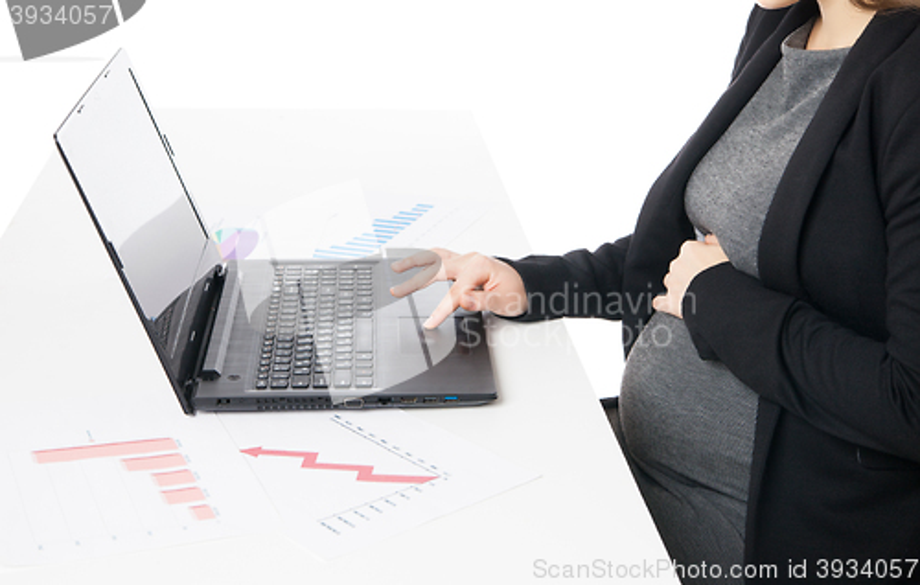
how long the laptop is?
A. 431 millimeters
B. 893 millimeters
A.
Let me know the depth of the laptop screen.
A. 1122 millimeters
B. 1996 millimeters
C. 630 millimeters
A.
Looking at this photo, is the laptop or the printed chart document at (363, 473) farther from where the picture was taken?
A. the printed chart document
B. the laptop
B.
